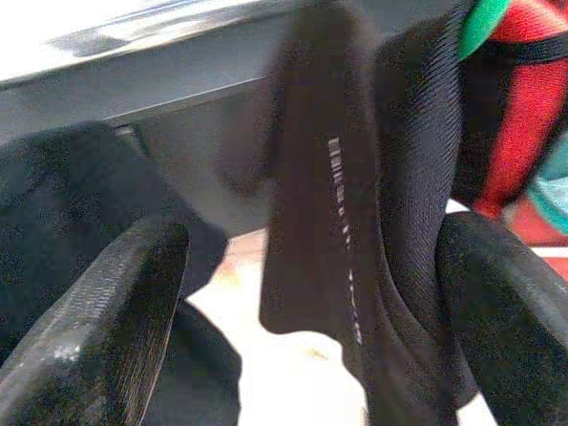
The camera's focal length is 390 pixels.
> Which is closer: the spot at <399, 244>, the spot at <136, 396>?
The spot at <136, 396>.
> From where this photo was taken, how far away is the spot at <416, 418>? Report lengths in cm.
9.0 centimeters.
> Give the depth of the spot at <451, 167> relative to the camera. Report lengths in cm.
8.8 centimeters.
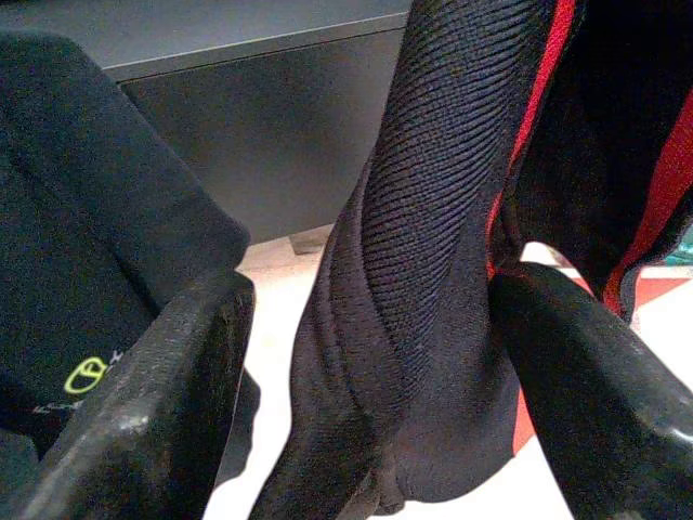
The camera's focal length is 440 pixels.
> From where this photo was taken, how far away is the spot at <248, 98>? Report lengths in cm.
45.7 centimeters.
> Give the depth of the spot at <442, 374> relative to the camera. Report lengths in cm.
9.2 centimeters.
